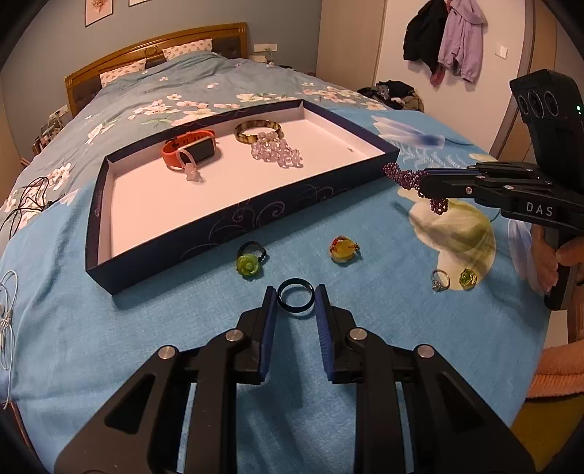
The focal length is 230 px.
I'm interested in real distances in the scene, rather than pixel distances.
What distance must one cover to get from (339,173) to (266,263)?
9.3 cm

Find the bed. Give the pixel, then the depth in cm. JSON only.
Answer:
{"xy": [414, 310], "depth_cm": 12.9}

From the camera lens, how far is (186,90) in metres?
0.742

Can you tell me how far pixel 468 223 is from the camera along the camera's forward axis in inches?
7.35

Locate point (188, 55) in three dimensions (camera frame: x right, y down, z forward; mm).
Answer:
(-834, -1415, 1196)

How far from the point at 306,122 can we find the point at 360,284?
0.264 meters

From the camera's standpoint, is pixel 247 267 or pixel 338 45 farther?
pixel 338 45

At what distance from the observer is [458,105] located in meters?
1.033

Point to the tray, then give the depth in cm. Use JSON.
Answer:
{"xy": [226, 222], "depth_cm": 14.3}

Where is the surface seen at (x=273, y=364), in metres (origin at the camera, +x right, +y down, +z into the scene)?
(-0.011, 0.069, 0.105)

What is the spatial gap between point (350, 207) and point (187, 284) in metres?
0.142

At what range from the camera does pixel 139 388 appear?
0.150 feet

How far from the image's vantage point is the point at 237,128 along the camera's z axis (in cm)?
26.6

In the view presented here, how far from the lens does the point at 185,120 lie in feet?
1.421

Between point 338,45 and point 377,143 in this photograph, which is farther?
point 338,45

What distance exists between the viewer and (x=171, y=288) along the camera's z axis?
129mm

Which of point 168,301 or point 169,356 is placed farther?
point 168,301

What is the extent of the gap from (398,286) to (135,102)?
95.5 cm

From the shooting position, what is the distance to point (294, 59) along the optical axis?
192.4 centimetres
